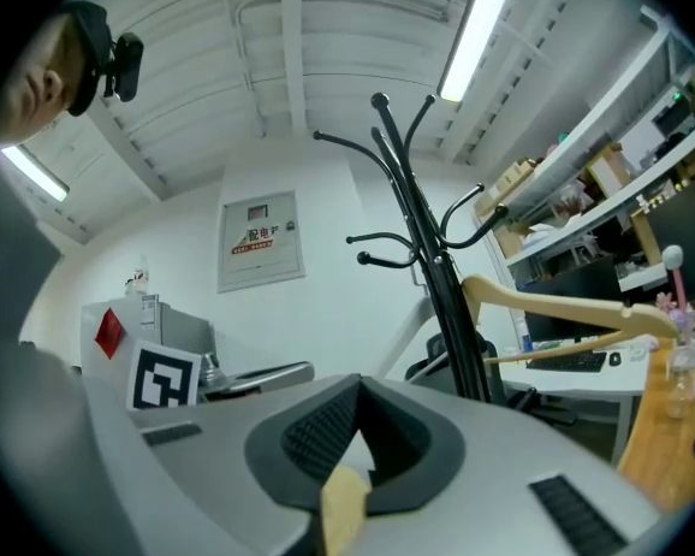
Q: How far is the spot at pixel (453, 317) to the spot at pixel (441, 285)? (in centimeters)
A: 5.4 cm.
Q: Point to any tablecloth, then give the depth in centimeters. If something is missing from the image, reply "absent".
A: absent
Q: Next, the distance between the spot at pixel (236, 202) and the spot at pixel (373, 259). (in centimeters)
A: 113.3 cm.
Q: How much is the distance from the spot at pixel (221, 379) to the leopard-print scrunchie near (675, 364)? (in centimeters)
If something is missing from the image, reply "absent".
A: absent
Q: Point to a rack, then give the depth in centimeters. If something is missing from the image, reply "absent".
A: (439, 281), 27.4 cm
